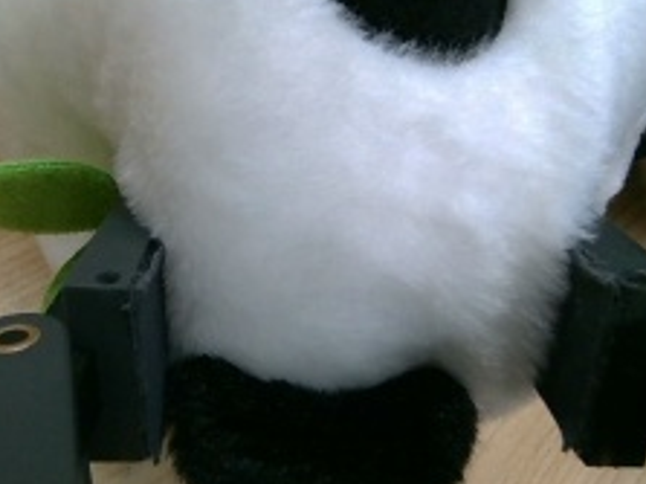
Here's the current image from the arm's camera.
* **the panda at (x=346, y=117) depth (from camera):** 3.3 inches
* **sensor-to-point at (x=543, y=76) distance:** 3.4 inches
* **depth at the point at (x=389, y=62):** 3.3 inches
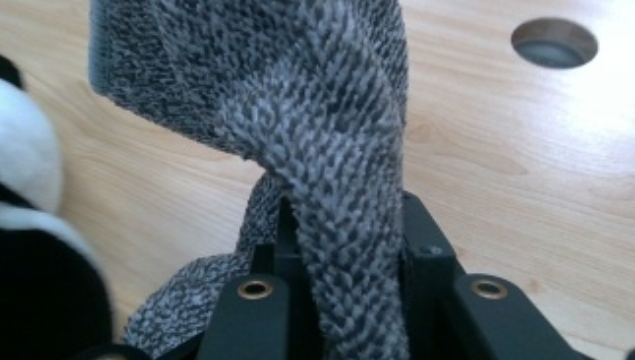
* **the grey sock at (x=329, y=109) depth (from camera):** 3.0 inches
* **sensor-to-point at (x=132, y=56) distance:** 4.0 inches
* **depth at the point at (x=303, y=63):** 3.0 inches
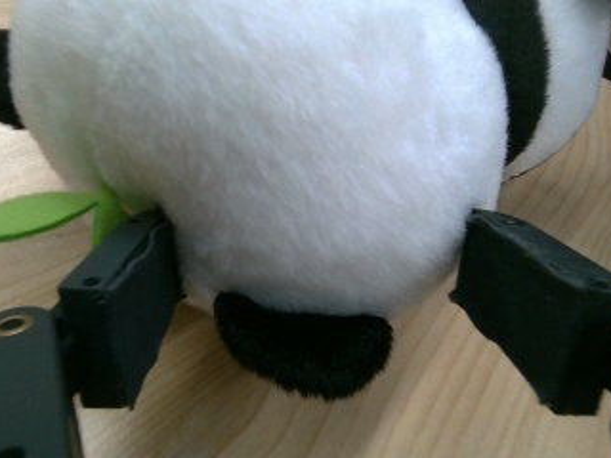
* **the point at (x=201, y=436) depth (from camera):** 4.5 inches
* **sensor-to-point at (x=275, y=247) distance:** 3.2 inches
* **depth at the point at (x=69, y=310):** 2.4 inches
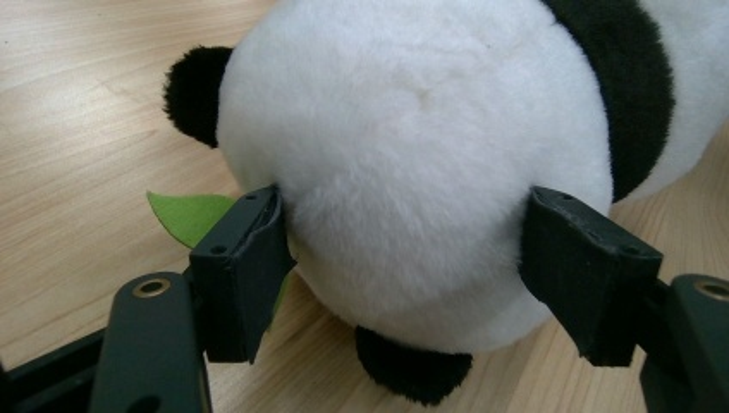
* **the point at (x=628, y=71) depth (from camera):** 4.6 inches
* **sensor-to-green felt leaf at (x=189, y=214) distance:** 6.3 inches
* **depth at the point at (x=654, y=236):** 9.1 inches
